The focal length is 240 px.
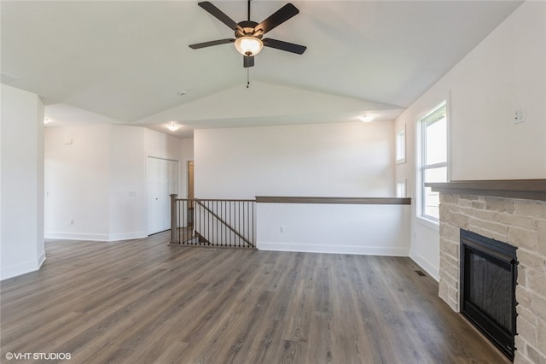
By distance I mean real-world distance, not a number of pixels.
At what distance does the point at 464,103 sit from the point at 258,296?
3.19 m

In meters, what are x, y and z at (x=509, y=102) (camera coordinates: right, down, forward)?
(1.97, -0.66, 2.02)

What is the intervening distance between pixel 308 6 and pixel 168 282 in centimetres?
377

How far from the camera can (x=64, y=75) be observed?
355cm

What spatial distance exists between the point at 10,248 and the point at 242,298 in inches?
143

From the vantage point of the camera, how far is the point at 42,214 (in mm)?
4234

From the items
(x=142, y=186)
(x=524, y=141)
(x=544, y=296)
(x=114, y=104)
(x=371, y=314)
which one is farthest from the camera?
(x=142, y=186)

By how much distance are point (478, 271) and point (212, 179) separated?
542 cm

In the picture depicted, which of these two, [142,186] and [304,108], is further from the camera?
[142,186]

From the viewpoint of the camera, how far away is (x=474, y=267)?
240 cm

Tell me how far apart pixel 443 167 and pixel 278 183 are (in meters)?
3.43

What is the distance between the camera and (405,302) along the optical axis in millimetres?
2762

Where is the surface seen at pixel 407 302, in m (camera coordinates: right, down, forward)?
(1.54, 1.37, 2.78)

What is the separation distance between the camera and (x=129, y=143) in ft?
19.7

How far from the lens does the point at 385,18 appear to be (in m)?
2.43

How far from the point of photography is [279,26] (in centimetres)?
299

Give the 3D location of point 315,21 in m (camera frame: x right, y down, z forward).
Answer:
(0.48, -1.80, 2.74)

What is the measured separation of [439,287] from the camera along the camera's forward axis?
291 cm

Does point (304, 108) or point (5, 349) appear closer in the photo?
point (5, 349)

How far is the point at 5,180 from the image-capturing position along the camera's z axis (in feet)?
11.7

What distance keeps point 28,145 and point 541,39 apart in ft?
20.2

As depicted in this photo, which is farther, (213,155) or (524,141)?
(213,155)

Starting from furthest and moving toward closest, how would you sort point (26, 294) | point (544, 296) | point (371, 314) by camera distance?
point (26, 294), point (371, 314), point (544, 296)
